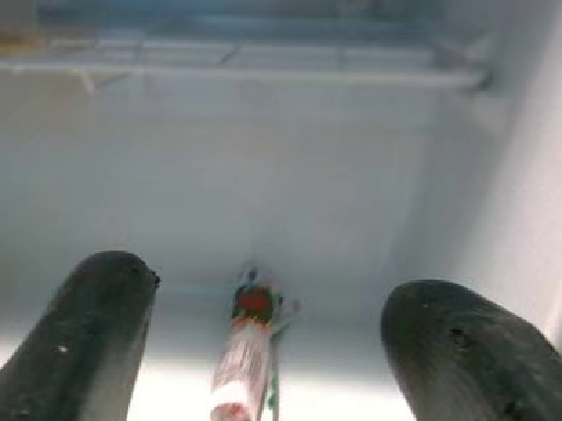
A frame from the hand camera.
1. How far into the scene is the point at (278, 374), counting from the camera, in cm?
Close to 33.6 centimeters.
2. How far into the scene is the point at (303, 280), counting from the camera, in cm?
39.9 centimeters.
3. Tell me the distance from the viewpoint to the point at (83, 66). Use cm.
Looks like 27.7 centimeters.
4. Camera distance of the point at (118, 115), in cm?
36.8 centimeters, roughly.
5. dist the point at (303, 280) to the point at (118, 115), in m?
Estimated: 0.171 meters.
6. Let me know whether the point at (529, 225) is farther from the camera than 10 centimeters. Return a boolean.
True
